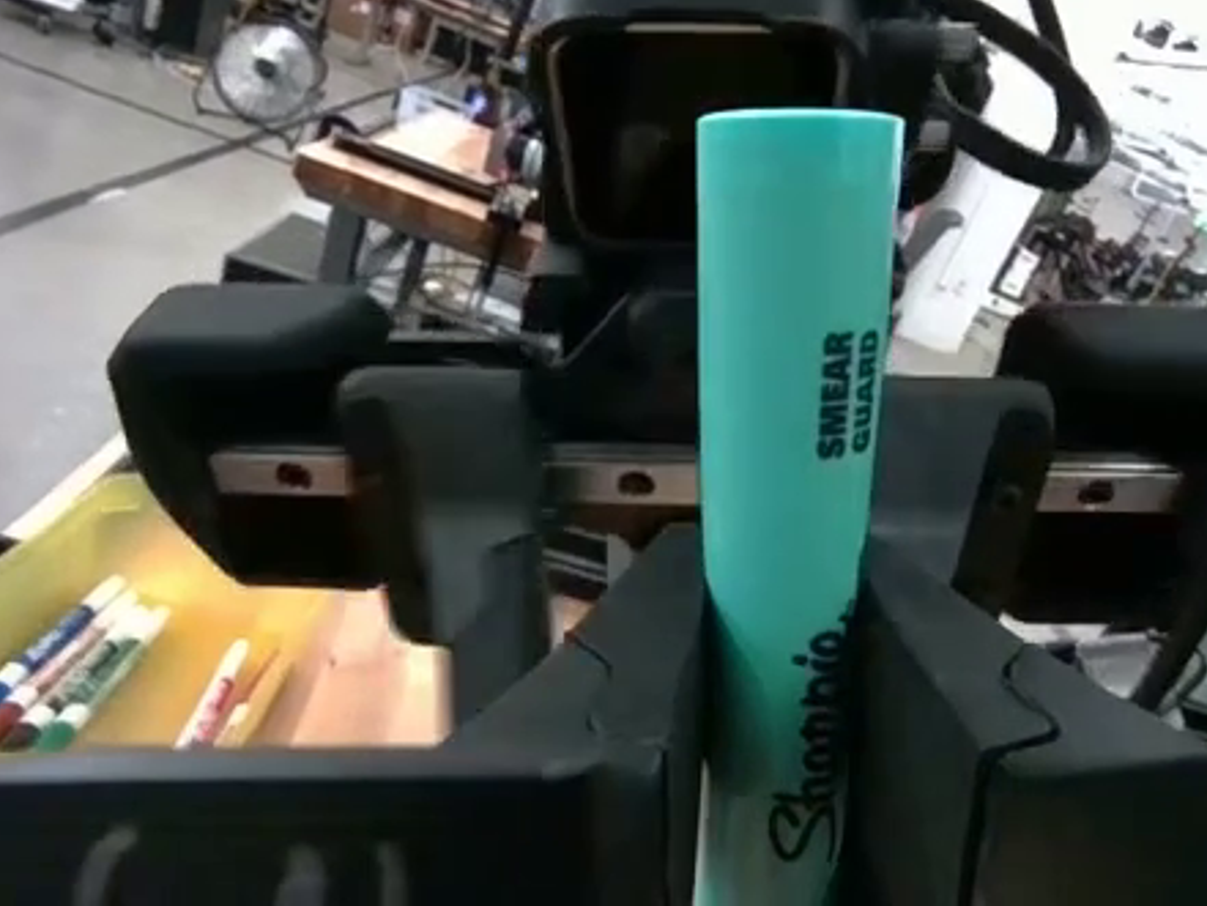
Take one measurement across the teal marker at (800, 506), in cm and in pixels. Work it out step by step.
Actual size ≈ 1.5 cm
Endpoints: (700, 506), (867, 506)
Size in pixels = 867 − 700 = 167 px
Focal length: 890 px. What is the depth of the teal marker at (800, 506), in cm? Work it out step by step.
Depth = focal length × actual size ÷ size in pixels = 890 × 1.5 ÷ 167 = 8.0 cm
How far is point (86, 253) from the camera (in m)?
2.835
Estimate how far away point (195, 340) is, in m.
0.140
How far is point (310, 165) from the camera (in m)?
1.548
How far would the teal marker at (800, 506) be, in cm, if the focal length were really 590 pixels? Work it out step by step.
Depth = focal length × actual size ÷ size in pixels = 590 × 1.5 ÷ 167 = 5.3 cm
